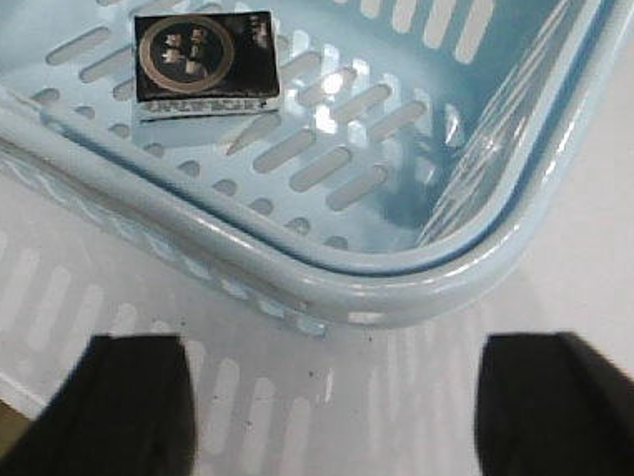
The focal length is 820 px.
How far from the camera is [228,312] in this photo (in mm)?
408

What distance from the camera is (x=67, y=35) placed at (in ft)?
1.49

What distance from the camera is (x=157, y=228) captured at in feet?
0.78

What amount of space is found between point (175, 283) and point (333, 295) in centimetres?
20.5

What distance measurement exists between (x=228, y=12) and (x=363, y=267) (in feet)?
0.83

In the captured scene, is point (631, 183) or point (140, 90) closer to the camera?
point (140, 90)

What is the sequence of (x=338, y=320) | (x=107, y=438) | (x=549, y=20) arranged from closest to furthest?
(x=107, y=438), (x=338, y=320), (x=549, y=20)

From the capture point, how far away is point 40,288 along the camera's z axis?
1.335 ft

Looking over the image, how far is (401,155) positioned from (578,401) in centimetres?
34.5

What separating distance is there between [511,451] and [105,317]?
330 mm

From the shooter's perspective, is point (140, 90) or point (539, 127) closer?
point (539, 127)

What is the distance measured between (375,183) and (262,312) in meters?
0.09

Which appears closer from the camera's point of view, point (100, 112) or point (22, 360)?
point (22, 360)

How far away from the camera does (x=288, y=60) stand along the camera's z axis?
0.46 metres

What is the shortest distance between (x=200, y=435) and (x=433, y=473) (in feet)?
0.35

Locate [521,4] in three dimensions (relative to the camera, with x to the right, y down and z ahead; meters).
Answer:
(0.095, -0.109, 0.375)

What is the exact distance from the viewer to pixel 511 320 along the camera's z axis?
41.6cm

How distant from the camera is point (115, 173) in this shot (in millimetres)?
234

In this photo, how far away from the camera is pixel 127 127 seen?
434mm

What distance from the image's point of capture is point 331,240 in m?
0.42

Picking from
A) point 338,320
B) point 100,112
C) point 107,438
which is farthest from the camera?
point 100,112

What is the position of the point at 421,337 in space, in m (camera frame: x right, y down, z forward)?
(0.052, 0.049, 0.410)

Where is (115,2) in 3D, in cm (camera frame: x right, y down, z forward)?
(-11.6, -13.5, 46.3)
